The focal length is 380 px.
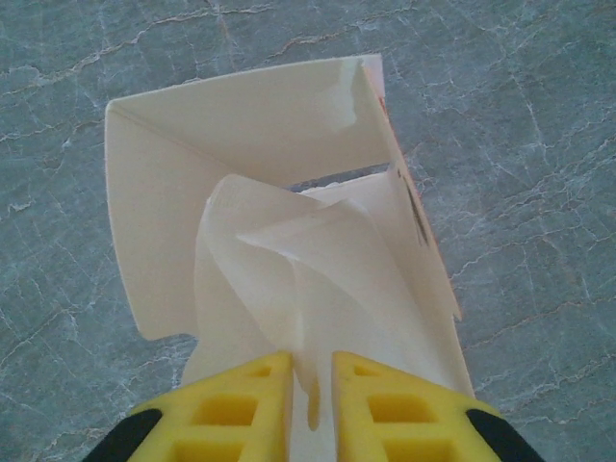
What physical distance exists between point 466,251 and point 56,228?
218mm

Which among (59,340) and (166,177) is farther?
(59,340)

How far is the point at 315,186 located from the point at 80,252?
133 mm

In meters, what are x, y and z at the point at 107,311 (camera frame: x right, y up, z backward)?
(-0.109, -0.044, -0.198)

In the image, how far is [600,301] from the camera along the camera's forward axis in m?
0.18

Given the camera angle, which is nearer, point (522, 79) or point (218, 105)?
point (218, 105)

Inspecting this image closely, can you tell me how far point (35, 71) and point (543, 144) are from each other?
282mm

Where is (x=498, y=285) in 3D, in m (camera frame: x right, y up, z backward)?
(0.091, -0.028, -0.184)

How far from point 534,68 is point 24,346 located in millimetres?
306

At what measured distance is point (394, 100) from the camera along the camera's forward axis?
0.20 m

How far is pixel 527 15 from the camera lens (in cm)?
19.5

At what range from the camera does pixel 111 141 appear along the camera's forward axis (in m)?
0.07

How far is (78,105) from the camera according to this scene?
211 millimetres

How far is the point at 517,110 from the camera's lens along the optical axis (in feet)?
0.63

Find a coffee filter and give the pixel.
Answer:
(289,284)

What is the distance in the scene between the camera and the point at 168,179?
0.271ft

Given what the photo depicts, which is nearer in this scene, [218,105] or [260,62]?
[218,105]

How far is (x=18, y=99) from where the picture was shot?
8.42 inches

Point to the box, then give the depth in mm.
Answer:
(164, 173), 82 mm
